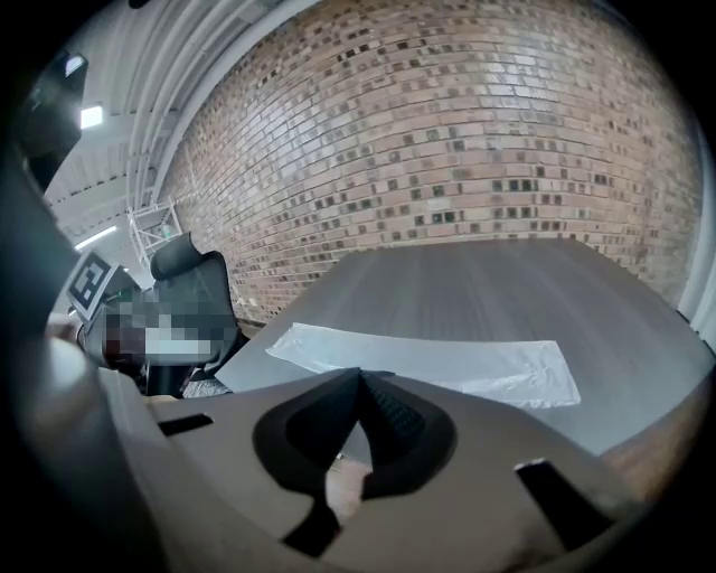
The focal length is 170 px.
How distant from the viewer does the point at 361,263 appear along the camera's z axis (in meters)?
0.694

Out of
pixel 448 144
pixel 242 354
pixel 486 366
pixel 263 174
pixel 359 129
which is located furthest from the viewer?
pixel 263 174

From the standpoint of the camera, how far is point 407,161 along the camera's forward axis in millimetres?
605

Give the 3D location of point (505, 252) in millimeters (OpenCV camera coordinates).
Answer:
(525, -107, 480)

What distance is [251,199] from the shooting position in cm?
97.9

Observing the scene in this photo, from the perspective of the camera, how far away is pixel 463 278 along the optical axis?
1.339ft

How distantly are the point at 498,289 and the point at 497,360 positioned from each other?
0.213 m

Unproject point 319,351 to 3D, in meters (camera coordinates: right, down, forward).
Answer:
(-0.073, 0.132, 0.300)

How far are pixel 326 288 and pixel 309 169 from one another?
659mm

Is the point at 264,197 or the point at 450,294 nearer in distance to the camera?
the point at 450,294

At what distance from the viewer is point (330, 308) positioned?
0.435 meters

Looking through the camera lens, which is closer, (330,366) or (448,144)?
(330,366)

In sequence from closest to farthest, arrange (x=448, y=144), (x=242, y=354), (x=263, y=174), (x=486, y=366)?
(x=486, y=366) → (x=242, y=354) → (x=448, y=144) → (x=263, y=174)

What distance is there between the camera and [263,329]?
407 millimetres

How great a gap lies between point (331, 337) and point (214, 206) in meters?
1.682

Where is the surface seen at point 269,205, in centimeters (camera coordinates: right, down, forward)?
(-57.3, -49.7, 95.1)

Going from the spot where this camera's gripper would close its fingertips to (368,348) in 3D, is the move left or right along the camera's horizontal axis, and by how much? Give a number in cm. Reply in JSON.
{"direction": "right", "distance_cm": 2.6}

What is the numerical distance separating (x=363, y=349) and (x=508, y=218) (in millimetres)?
797

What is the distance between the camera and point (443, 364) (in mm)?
217

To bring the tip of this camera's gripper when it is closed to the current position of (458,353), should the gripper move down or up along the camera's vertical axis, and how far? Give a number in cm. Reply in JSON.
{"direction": "down", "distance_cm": 5.6}

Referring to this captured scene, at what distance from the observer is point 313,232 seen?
3.062 feet

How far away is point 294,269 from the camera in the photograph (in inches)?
44.33

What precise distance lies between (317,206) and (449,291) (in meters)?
0.781

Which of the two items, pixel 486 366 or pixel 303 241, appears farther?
pixel 303 241

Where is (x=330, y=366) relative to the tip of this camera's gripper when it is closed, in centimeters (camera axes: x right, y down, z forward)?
(-3.9, 8.9, 15.7)

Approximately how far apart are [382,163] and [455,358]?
30.21 inches

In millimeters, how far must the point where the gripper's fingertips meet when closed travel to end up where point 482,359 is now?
220
